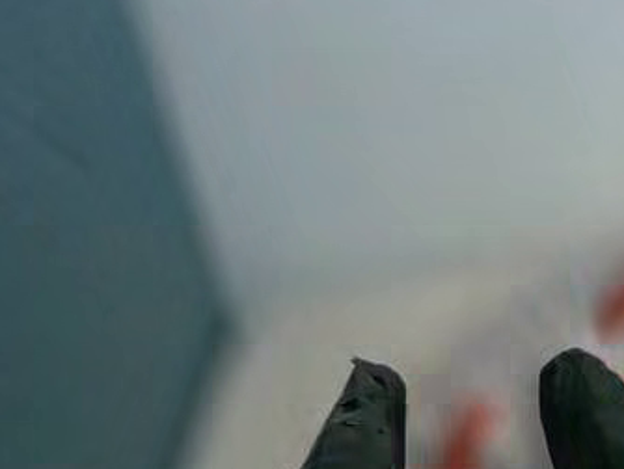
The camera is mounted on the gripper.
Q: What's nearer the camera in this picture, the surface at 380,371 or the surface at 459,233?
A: surface at 380,371
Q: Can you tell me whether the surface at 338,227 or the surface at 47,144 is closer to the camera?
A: surface at 47,144
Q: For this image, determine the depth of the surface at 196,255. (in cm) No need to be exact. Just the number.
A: 81
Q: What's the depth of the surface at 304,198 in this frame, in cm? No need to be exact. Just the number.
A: 79
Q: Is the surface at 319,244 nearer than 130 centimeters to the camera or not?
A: yep
